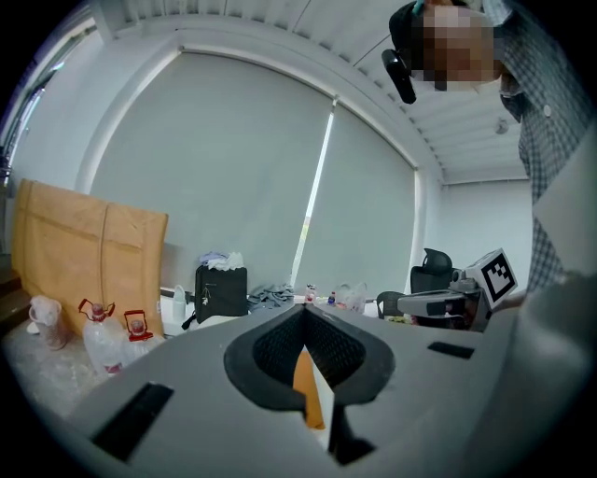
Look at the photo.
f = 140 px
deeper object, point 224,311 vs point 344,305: point 344,305
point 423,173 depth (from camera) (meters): 1.7
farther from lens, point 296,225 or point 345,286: point 345,286
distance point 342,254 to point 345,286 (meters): 0.3
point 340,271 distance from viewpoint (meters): 1.3
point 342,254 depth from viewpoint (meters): 1.3
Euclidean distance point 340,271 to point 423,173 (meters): 2.1
